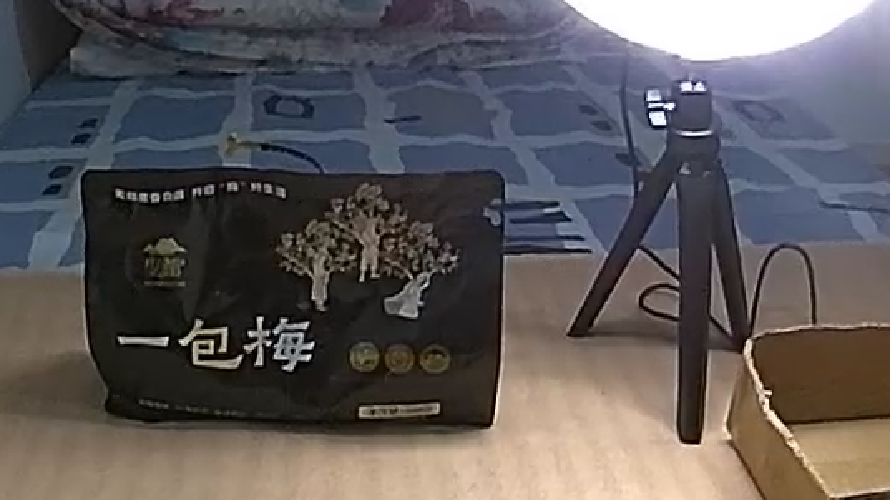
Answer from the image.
Longest side of the black snack bag @ x=233, y=291 — how long? Give it in millimetres. Leave out the unit.
234

What's the black snack bag @ x=233, y=291's width? Give it in millimetres. Leave out the unit.
143

So how far away from us is the tripod @ x=694, y=178 in this picture? Give it in millimetres. Leave out the unit.
562

